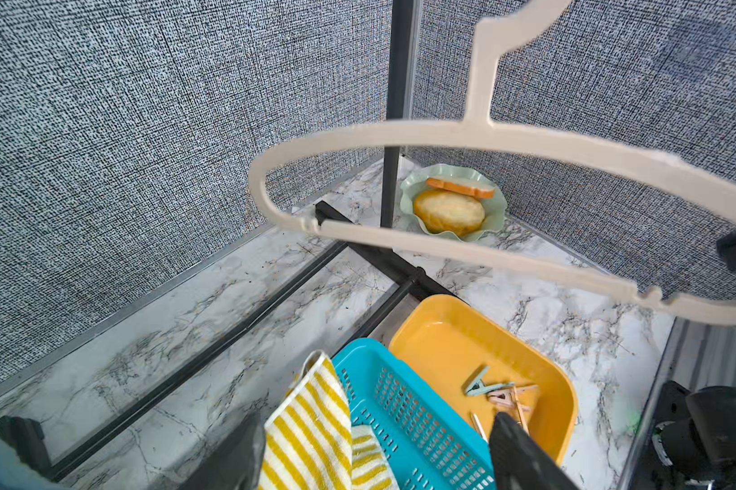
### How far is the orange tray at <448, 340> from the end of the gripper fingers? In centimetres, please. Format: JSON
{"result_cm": 43.0}

